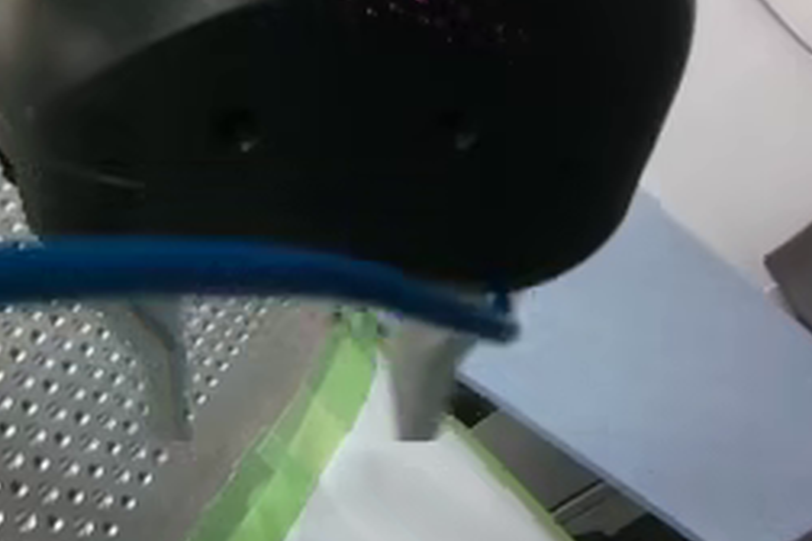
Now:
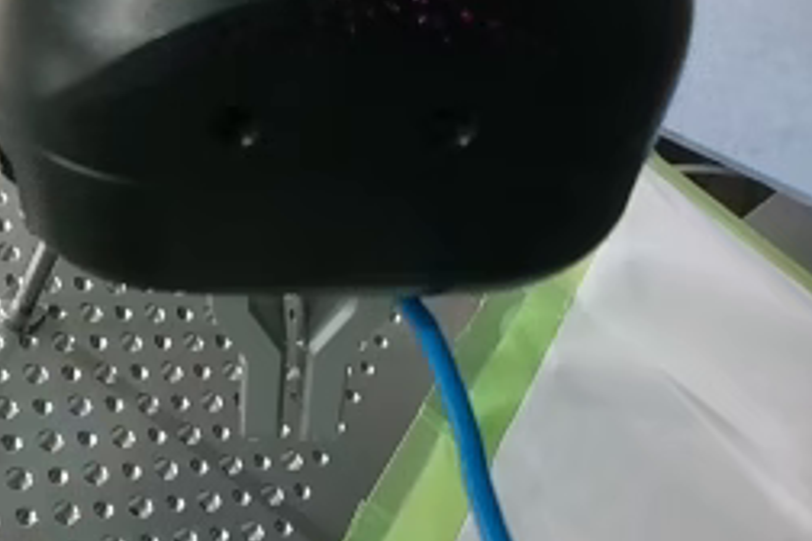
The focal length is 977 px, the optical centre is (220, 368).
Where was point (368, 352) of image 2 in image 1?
[111, 510]
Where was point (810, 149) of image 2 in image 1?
[531, 377]
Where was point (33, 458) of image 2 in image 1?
out of view
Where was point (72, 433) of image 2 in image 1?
out of view
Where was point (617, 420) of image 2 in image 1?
out of view
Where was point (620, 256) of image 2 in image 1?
[364, 449]
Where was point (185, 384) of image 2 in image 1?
out of view
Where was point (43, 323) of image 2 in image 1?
out of view
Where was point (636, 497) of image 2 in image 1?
out of view
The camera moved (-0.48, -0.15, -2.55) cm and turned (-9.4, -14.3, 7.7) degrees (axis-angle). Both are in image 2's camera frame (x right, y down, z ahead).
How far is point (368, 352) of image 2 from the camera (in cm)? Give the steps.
Same point in image 1: (111, 510)
Lens distortion: small
Corrected for the turn = (111, 510) rotated by (9.4, 14.3, -7.7) degrees = (365, 345)
Disparity in y = 345 - 352 = -7 px, too small to triangulate
Depth ~ 44.8 cm
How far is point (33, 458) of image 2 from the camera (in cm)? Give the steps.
Same point in image 1: out of view, so can't triangulate
Depth ~ 34.4 cm
